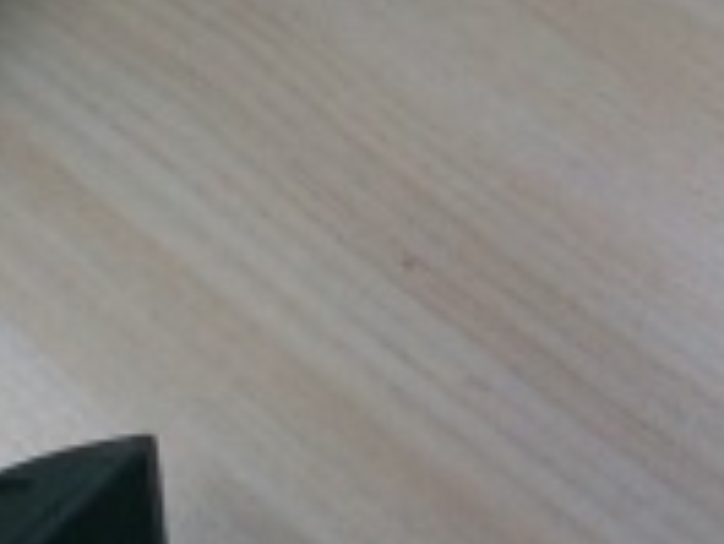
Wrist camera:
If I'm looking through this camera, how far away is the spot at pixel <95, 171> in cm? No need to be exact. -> 14 centimetres.
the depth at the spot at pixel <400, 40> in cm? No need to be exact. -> 14 centimetres.
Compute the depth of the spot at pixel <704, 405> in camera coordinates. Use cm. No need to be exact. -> 11 centimetres.
